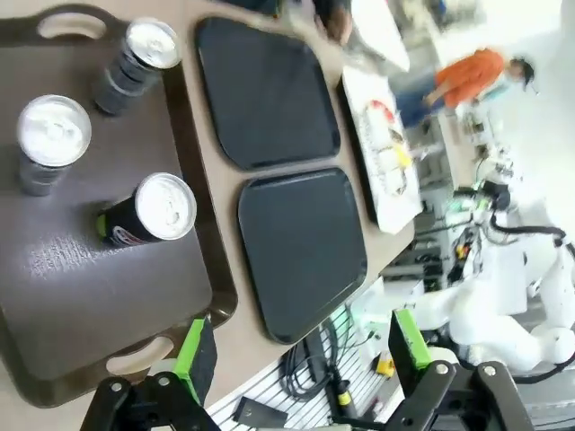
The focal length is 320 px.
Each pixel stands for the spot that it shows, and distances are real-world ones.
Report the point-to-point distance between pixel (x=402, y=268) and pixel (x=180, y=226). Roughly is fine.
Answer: Roughly 270cm
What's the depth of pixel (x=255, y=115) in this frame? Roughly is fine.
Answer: Roughly 49cm
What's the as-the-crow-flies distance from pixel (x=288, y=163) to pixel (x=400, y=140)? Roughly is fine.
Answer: Roughly 47cm
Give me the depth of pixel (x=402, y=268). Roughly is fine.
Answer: Roughly 271cm
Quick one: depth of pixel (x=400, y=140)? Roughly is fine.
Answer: Roughly 87cm
